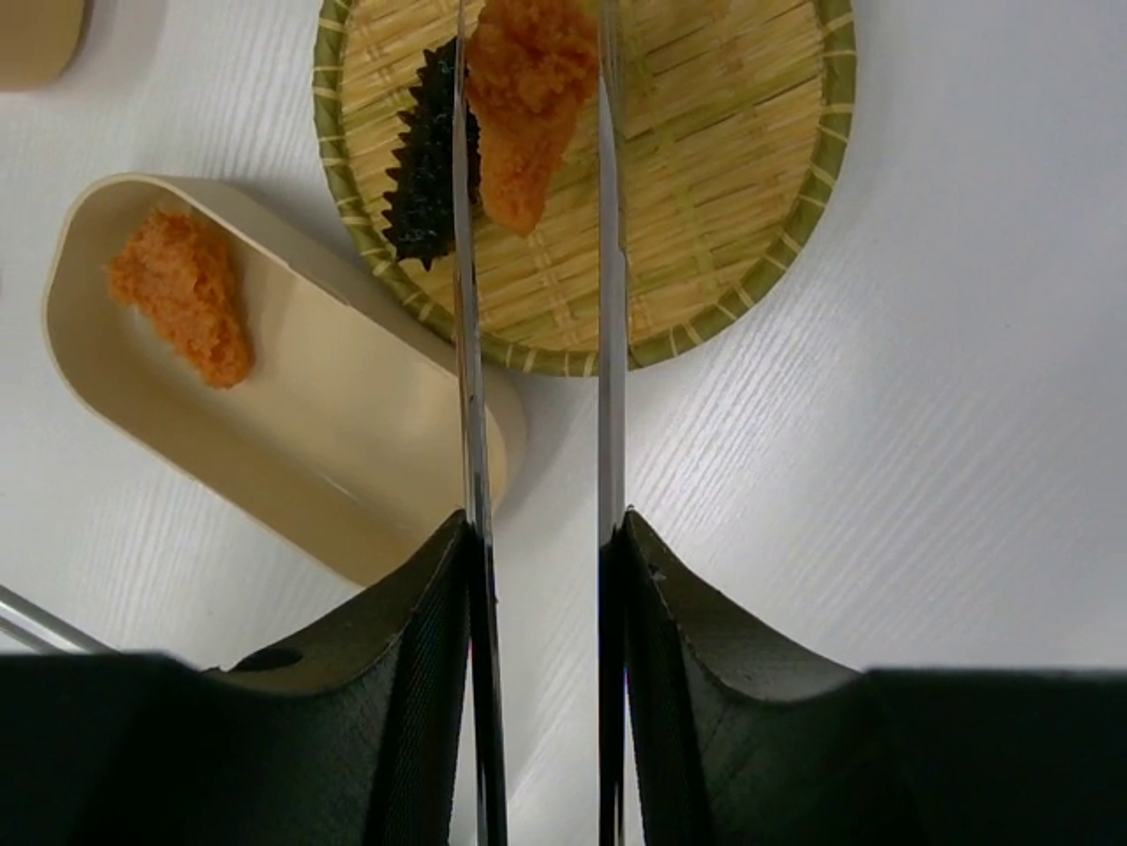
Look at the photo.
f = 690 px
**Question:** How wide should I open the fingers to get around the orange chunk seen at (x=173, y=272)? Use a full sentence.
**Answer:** The orange chunk seen at (x=173, y=272) is approximately 4.0 centimetres in width.

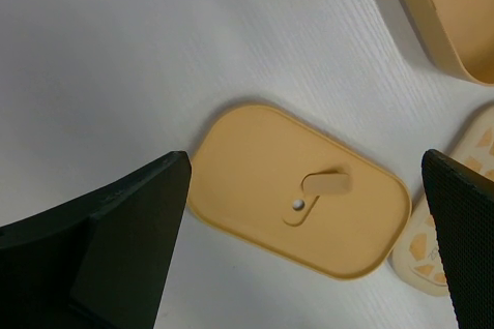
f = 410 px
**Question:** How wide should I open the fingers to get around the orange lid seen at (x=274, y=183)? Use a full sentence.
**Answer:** The orange lid seen at (x=274, y=183) is approximately 10.0 centimetres in width.

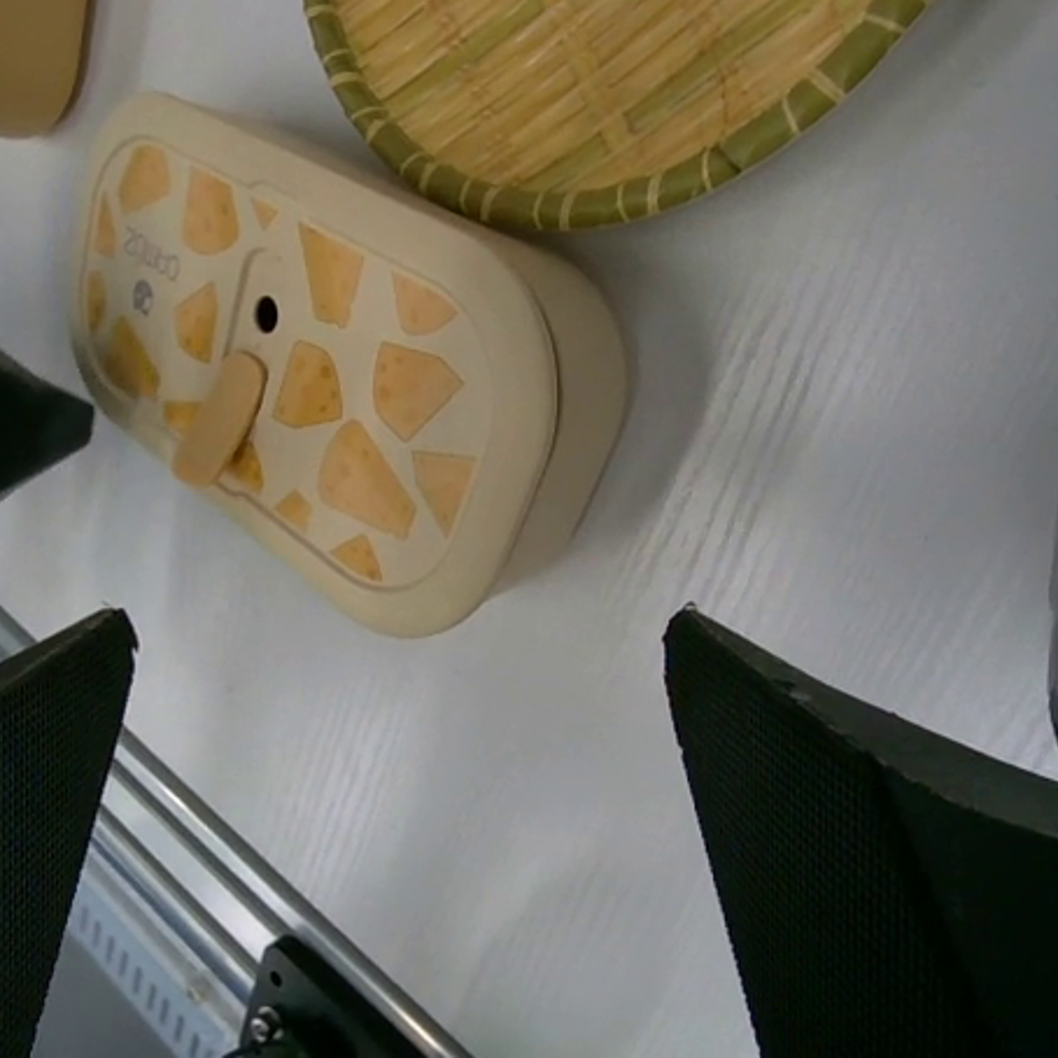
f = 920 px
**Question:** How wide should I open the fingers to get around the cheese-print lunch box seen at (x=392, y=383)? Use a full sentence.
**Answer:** The cheese-print lunch box seen at (x=392, y=383) is approximately 10.0 centimetres in width.

